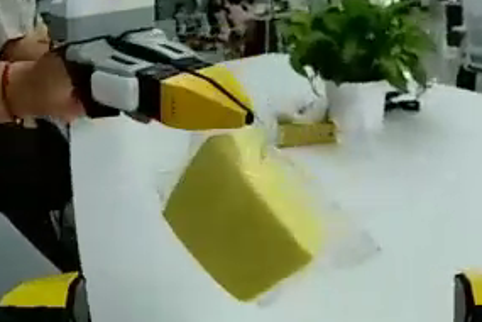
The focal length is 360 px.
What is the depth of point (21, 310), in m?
0.073
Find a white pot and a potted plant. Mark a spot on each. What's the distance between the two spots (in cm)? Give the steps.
White pot: at (356, 104), depth ≈ 79.0 cm
Potted plant: at (362, 44), depth ≈ 72.9 cm
Offset across the image ≈ 12.3 cm
Depth offset = 79.0 - 72.9 = 6.1 cm
Total distance = sqrt(offset across the image^2 + depth offset^2) = sqrt(12.3^2 + 6.1^2) = 13.7 cm
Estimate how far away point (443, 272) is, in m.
0.385
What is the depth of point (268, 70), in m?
1.624
